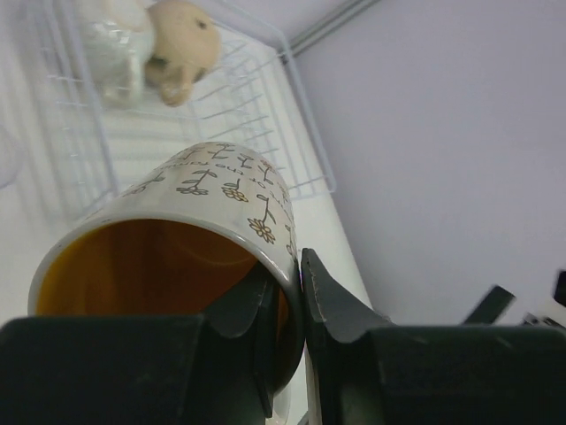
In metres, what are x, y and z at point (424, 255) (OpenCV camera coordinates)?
(0.321, 0.100, 0.810)

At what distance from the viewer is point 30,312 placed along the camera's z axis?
0.368ft

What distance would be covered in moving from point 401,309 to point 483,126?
1.522 ft

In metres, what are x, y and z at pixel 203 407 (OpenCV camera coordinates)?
(-0.011, 0.025, 0.043)

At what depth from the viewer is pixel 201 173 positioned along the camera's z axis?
134 millimetres

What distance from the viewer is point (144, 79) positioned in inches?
19.07

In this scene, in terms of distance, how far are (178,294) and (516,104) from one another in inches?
29.50

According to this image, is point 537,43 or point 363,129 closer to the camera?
point 537,43

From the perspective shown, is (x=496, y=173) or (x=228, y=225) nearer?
(x=228, y=225)

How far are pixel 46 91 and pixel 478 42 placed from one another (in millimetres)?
744

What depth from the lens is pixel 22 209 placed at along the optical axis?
32.4 cm

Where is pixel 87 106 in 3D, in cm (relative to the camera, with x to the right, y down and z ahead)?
(-23.8, -12.7, 40.8)

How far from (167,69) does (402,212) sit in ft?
1.972

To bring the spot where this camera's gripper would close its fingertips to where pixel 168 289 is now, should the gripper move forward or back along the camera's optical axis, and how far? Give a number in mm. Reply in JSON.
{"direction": "forward", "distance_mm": 21}

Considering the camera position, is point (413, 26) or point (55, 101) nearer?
point (55, 101)

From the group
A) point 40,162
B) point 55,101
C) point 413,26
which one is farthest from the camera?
point 413,26

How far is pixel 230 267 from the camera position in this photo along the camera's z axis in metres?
0.189

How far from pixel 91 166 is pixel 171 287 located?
0.946ft

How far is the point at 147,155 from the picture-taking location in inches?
17.94

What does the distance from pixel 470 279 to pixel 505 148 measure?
290 mm

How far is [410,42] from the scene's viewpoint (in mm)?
744

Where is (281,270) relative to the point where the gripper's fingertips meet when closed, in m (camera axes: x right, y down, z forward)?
(-0.003, -0.001, -0.041)

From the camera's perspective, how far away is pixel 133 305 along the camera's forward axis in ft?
0.502

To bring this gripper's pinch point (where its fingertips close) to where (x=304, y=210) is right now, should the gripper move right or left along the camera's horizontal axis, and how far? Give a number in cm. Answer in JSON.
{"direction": "right", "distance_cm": 3.5}

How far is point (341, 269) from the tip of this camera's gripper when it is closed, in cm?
65.1

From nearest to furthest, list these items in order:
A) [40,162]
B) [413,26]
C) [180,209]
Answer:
[180,209] < [40,162] < [413,26]

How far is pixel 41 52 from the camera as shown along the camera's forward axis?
1.255 ft
